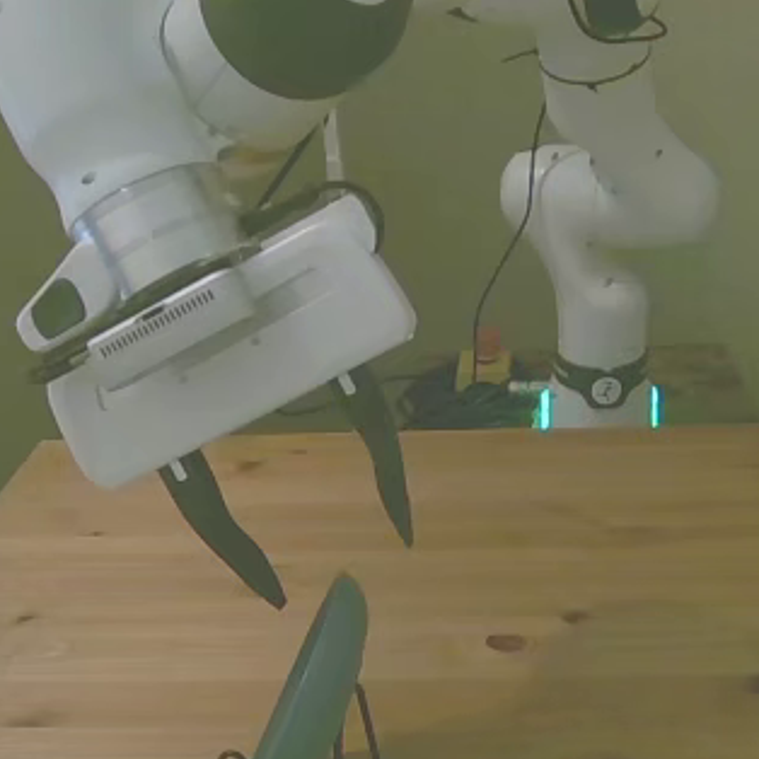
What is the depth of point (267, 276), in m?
0.486
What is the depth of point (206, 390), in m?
0.500
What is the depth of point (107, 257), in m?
0.467
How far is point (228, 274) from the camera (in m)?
0.486
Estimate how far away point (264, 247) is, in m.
0.483
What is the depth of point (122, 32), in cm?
46.2
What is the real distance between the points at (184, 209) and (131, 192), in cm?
2.5
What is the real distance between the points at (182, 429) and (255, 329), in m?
0.067
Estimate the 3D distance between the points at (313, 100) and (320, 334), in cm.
12.1
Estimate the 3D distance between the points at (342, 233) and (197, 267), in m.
0.075
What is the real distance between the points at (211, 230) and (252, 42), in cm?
9.0
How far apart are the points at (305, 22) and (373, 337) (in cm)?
14.8
